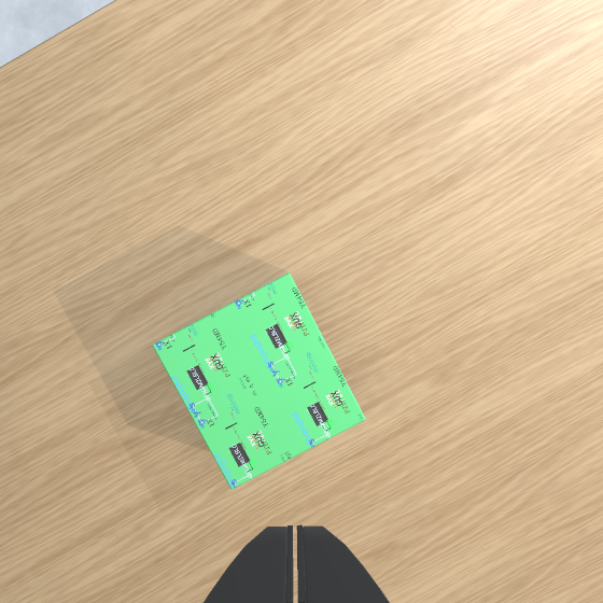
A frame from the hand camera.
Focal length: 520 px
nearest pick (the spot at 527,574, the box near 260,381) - The box near 260,381
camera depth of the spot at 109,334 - 37.2 cm
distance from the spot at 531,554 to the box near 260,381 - 24.8 cm
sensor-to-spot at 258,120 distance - 36.5 cm
